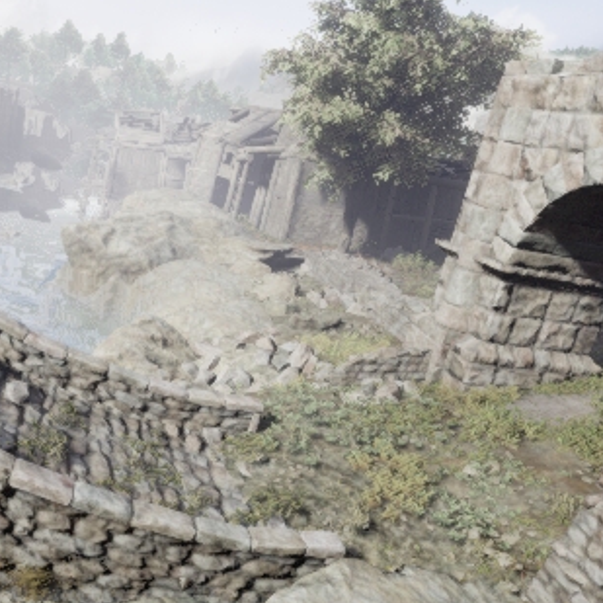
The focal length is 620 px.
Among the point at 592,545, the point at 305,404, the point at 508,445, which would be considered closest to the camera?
the point at 592,545

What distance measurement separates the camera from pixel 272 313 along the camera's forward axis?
17.8 meters

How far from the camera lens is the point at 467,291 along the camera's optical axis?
42.9 ft

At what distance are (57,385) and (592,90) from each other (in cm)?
1005

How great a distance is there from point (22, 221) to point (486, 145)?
36789 mm

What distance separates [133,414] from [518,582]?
610 centimetres

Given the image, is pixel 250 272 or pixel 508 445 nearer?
pixel 508 445

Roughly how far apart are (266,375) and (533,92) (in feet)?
25.0

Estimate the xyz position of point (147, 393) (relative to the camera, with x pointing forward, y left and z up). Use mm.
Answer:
(10318, 2650, -1561)

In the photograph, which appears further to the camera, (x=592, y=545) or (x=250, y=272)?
(x=250, y=272)

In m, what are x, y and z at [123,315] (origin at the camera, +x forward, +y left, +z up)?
(21.59, 6.40, -0.50)

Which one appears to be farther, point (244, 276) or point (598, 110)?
point (244, 276)

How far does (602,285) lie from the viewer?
13.0m

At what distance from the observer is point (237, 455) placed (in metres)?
10.4

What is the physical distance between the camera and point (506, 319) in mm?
12715

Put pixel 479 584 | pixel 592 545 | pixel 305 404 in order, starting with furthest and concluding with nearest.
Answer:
1. pixel 305 404
2. pixel 479 584
3. pixel 592 545

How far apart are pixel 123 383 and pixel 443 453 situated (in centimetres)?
534

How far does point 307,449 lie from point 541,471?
3533 millimetres

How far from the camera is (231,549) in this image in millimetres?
7210

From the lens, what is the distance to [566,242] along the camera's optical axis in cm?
1235

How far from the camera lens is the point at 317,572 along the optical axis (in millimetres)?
7408

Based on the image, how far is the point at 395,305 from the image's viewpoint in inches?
723

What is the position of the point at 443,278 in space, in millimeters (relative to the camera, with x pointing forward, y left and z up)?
(14095, -2968, 501)
